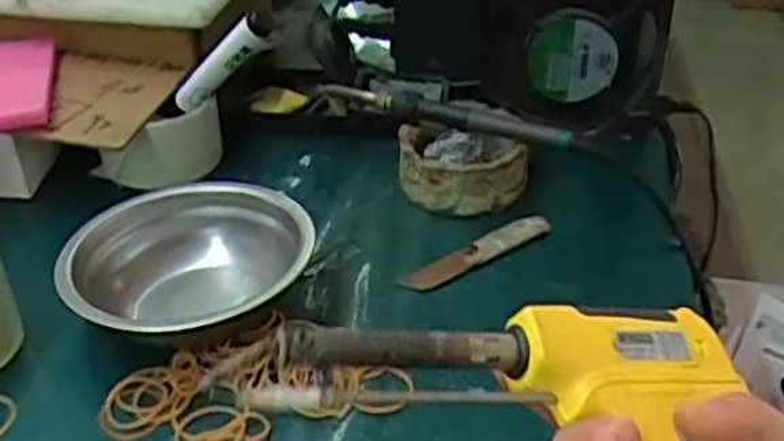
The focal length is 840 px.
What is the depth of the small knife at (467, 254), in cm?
49.3
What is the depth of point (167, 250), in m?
0.434
